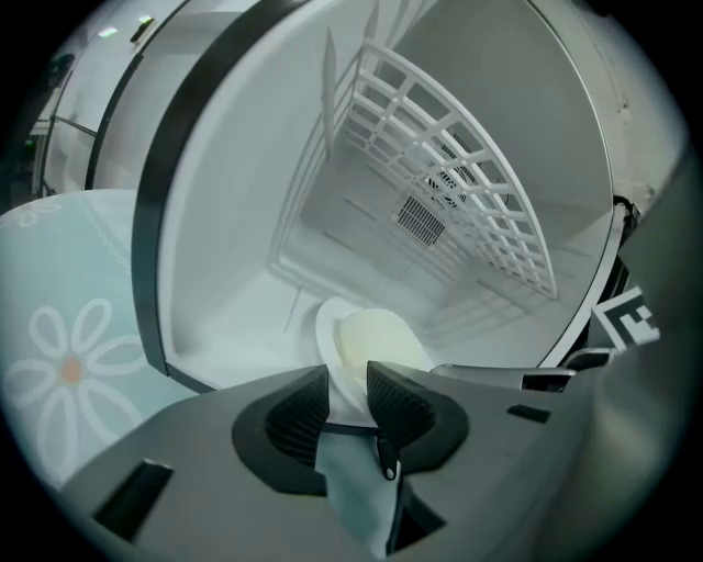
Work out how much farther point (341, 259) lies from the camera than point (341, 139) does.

About 3.7 inches

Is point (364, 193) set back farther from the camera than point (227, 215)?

Yes

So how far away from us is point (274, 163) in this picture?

About 2.9 inches

